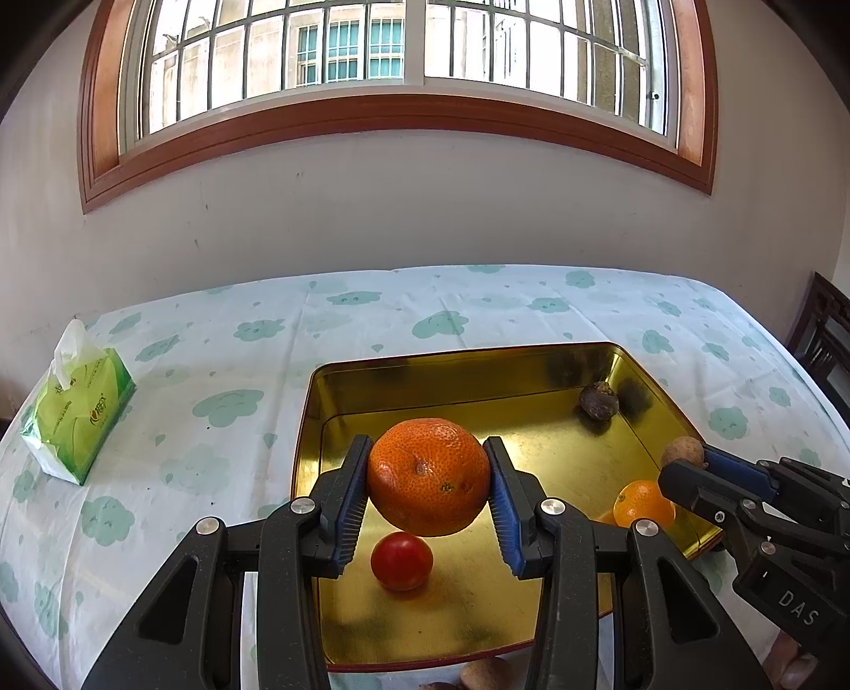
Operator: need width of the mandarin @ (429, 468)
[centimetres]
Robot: 3.9
